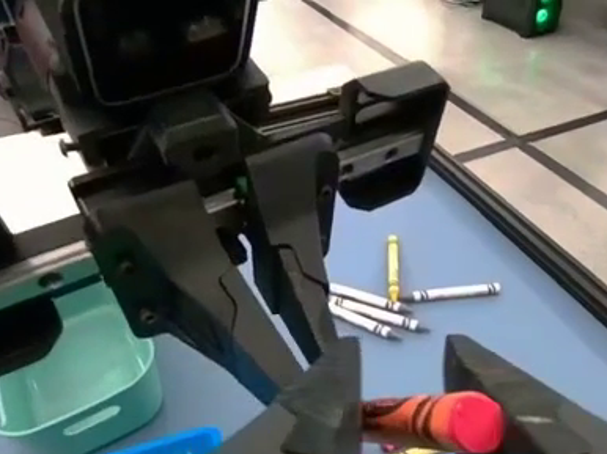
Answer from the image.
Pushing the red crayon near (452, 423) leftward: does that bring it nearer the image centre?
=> Yes
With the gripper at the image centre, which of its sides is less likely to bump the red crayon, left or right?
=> Left
